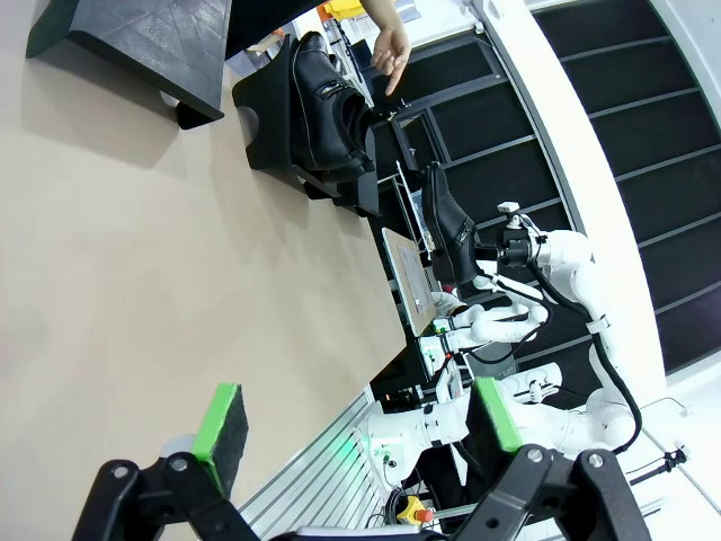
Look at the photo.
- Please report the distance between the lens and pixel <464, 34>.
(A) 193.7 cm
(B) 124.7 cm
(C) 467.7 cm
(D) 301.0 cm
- C
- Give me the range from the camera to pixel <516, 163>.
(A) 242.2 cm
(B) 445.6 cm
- B
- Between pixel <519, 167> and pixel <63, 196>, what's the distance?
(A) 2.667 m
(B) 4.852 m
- B
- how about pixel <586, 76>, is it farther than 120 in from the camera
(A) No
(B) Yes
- B
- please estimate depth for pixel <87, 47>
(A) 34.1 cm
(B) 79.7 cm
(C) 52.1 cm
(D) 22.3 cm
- D
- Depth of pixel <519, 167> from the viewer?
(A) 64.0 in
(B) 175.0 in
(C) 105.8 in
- B
